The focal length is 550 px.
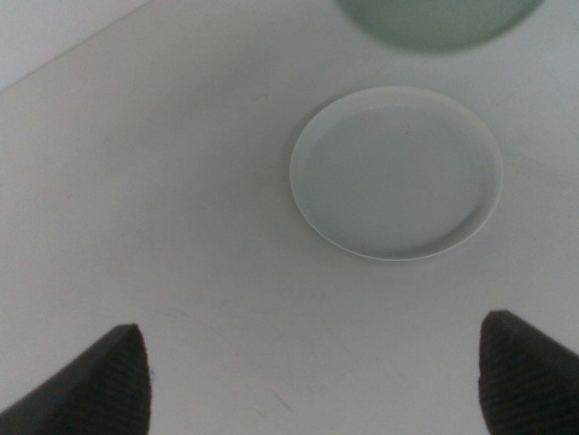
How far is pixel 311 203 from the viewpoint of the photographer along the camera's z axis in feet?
1.662

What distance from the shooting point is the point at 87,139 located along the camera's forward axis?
22.59 inches

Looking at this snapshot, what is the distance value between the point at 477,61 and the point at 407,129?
0.127m

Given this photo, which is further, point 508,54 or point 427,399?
point 508,54

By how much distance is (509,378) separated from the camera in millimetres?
103

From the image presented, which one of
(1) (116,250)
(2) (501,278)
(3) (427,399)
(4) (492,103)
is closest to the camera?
(3) (427,399)

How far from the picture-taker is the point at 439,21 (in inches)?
18.52

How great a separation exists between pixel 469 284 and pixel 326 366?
13.8 cm

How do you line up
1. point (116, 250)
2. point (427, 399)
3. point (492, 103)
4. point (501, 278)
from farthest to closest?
1. point (492, 103)
2. point (116, 250)
3. point (501, 278)
4. point (427, 399)

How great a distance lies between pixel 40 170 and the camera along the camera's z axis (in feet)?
1.821

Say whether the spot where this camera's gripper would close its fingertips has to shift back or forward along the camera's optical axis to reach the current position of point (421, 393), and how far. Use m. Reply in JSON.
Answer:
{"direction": "forward", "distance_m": 0.294}

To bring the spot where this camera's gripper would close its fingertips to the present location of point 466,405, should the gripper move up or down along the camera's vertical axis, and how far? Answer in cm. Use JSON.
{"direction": "down", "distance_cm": 10.9}

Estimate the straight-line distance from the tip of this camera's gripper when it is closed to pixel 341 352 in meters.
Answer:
0.328

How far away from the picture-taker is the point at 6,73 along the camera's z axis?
61.5cm

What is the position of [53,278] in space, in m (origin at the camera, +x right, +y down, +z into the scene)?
(-0.208, 0.054, 0.489)

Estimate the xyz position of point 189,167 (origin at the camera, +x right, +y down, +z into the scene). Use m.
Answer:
(-0.099, -0.050, 0.546)

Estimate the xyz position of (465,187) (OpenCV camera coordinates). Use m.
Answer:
(0.162, -0.027, 0.503)

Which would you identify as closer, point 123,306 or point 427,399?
point 427,399

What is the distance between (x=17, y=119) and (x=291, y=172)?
12.31 inches

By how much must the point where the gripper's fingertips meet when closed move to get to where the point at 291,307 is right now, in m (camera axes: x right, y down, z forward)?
(-0.005, 0.044, 0.340)

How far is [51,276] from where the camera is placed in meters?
0.490

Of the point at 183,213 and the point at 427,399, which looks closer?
the point at 427,399

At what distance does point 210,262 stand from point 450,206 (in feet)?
0.728

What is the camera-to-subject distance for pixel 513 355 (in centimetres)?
10.1

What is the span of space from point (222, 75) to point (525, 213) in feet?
1.150

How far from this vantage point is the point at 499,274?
456mm

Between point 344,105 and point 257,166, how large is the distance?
0.111m
